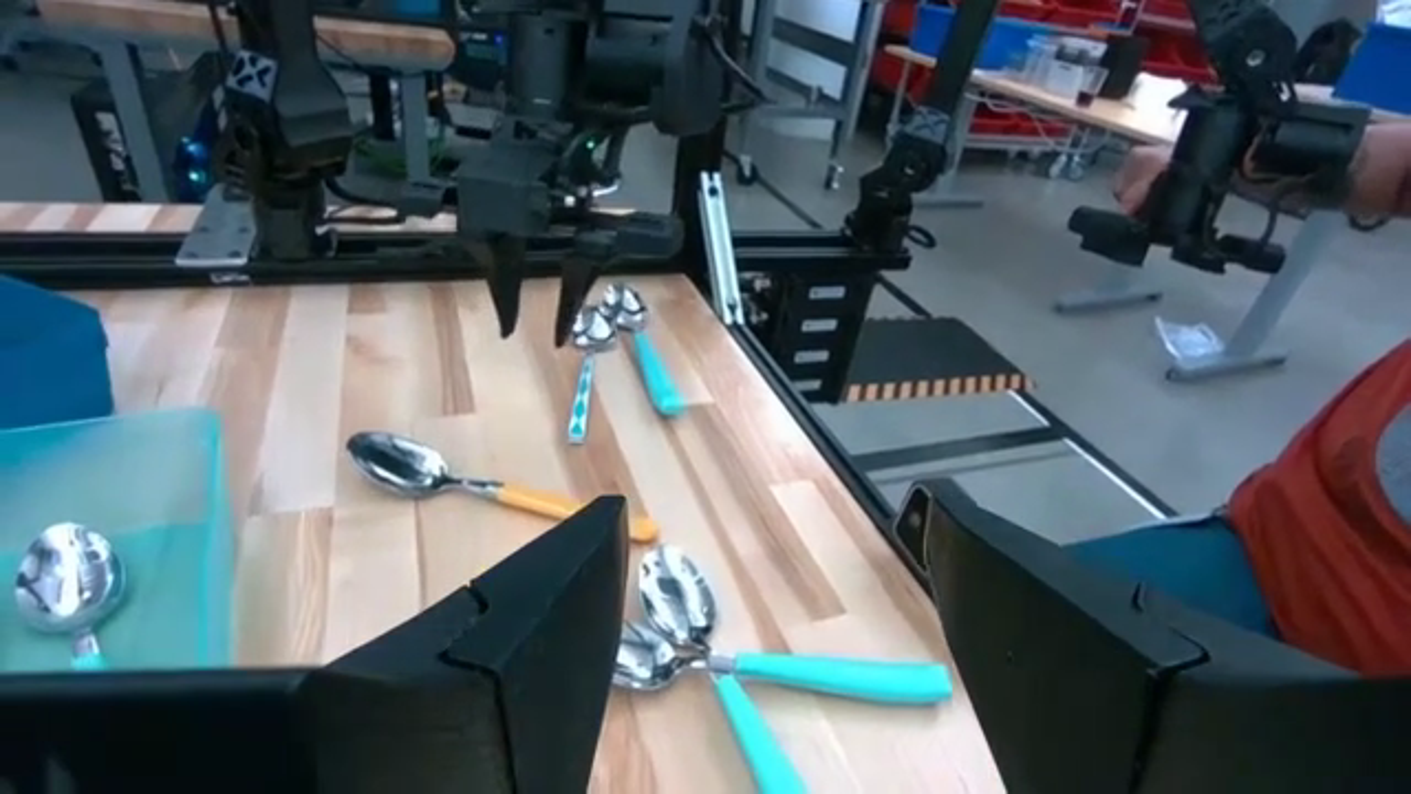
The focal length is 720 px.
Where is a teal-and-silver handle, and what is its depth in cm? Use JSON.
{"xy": [889, 682], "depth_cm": 35.1}
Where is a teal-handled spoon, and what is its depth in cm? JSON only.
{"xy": [677, 598], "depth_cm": 36.8}
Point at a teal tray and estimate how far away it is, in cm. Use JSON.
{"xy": [120, 475], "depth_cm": 36.3}
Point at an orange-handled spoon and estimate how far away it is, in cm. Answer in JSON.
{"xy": [404, 466], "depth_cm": 42.5}
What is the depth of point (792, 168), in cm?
399.2
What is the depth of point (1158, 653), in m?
0.061
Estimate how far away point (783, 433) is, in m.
0.533
